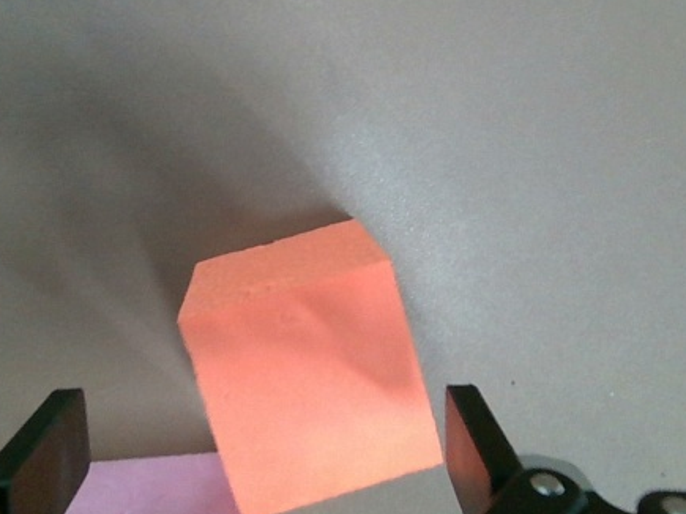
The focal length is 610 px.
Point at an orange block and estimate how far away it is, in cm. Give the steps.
Pixel: (295, 330)
Endpoints: (204, 398), (411, 336)
Apparent span = √((411 - 204)² + (398 - 336)²) = 216 px
True span ≈ 5.7 cm
Distance from the camera = focal length × true span / apparent span = 610 × 5.7 / 216 = 16.1 cm
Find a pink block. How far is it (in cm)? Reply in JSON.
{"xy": [141, 503], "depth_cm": 21.8}
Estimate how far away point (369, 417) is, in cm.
16.4
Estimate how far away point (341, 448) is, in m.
0.164
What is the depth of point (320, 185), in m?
0.217
